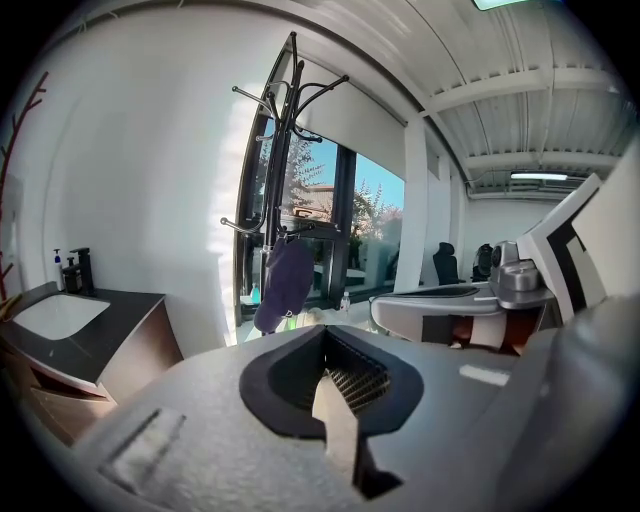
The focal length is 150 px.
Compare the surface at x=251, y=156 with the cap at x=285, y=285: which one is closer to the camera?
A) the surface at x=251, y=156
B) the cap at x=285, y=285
B
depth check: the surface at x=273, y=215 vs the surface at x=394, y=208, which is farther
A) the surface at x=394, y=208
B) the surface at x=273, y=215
A
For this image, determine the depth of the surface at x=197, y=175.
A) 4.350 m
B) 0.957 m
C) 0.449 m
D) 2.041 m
C
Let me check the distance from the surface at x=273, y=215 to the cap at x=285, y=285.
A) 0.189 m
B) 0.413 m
A
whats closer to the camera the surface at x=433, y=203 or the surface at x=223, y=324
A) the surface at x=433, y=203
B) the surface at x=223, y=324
B
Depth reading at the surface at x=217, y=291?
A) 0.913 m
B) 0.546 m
B
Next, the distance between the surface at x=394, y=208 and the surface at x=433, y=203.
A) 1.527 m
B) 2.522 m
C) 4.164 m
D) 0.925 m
D
